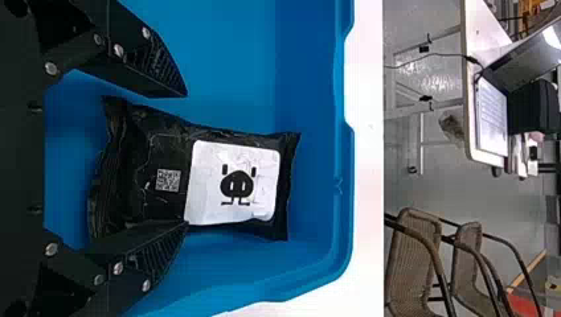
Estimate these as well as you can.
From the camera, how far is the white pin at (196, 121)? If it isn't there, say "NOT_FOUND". NOT_FOUND
